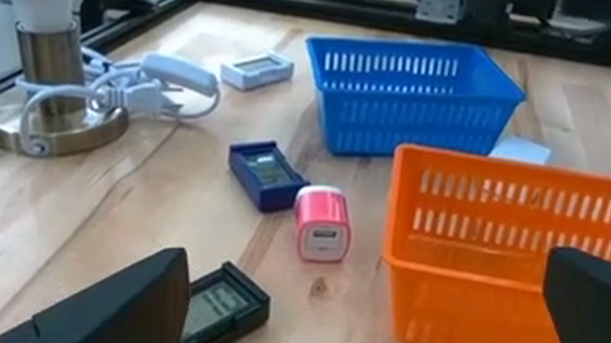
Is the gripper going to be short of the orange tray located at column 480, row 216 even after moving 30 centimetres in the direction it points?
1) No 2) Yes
1)
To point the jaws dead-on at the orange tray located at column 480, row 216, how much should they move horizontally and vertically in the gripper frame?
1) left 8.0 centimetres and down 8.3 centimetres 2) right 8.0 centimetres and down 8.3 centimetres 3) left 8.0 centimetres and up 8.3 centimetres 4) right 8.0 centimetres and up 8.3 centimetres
2)
